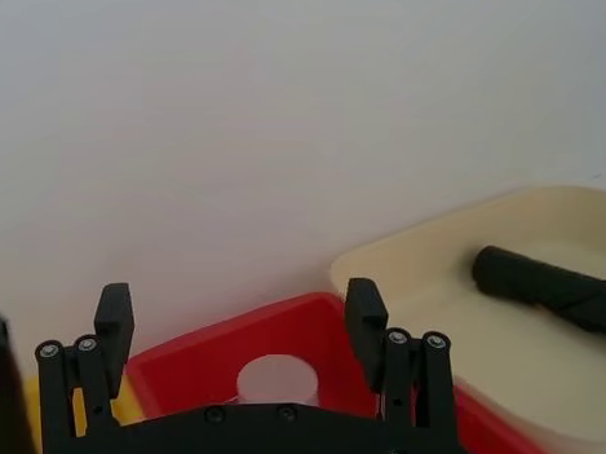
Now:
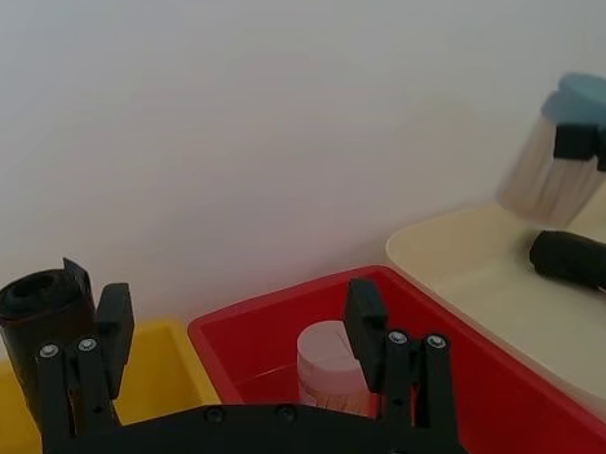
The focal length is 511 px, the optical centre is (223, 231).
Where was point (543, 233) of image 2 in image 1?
[486, 249]
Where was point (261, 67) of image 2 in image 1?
[195, 95]
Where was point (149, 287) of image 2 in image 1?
[84, 325]
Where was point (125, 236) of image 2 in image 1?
[56, 273]
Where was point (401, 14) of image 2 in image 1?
[336, 40]
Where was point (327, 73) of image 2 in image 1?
[264, 99]
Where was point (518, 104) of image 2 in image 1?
[455, 126]
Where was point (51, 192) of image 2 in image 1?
out of view
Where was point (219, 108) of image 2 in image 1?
[151, 137]
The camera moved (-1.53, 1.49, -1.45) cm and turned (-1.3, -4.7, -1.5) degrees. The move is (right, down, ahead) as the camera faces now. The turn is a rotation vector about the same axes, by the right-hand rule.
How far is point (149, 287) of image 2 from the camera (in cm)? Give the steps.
Same point in image 1: (84, 325)
Lens distortion: small
With the camera's turn undone = (84, 325) rotated by (1.3, 4.7, 1.5) degrees = (126, 308)
Shift in x = 126 − 149 = -23 px
Pixels from centre = 126 − 223 = -97 px
Depth = (focal length × move right − pixels from centre × move ahead) / shift = (511 × (-1.53) − (-97) × (-1.45)) / (-23) = (-781.83 − 140.65) / (-23) = -922.48 / (-23) = 40.1 cm
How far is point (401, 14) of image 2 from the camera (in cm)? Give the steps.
Same point in image 1: (336, 40)
Lens distortion: small
With the camera's turn undone = (336, 40) rotated by (1.3, 4.7, 1.5) degrees = (387, 26)
Shift in x = 387 − 401 = -14 px
Pixels from centre = 387 − 223 = 164 px
Depth = (focal length × move right − pixels from centre × move ahead) / shift = (511 × (-1.53) − 164 × (-1.45)) / (-14) = (-781.83 − (-237.8)) / (-14) = -544.03 / (-14) = 38.9 cm
